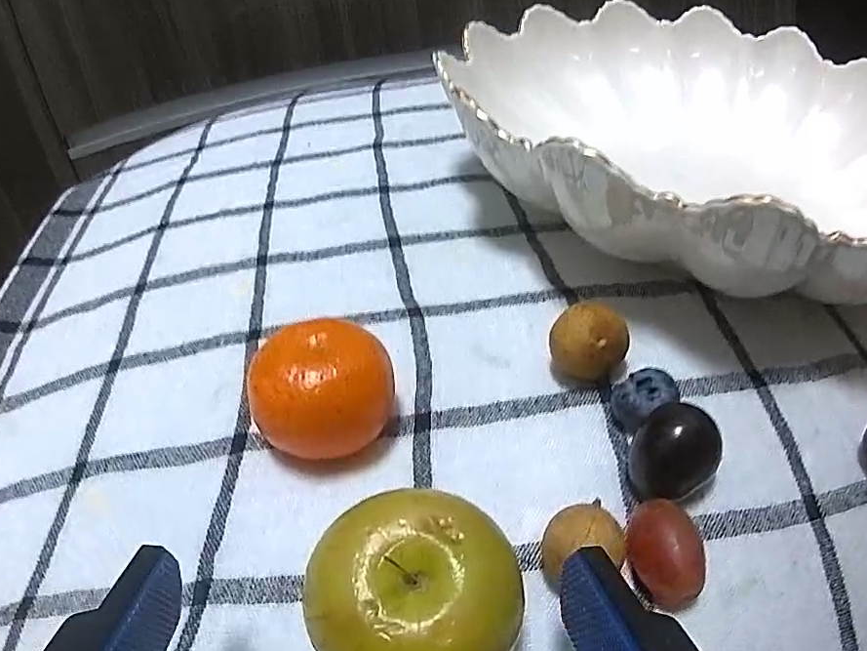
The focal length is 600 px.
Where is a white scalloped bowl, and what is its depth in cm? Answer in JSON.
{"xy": [757, 165], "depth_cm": 26.4}
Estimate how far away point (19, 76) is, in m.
0.57
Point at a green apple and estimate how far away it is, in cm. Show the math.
Location: (411, 579)
Edges: (303, 598), (523, 598)
Span in the image = 523 - 303 = 220 px
Physical span ≈ 4.4 cm
Depth = focal length * physical span / span in the image = 600 * 4.4 / 220 = 12.0 cm
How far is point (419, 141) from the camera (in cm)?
32.9
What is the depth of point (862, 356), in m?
0.17
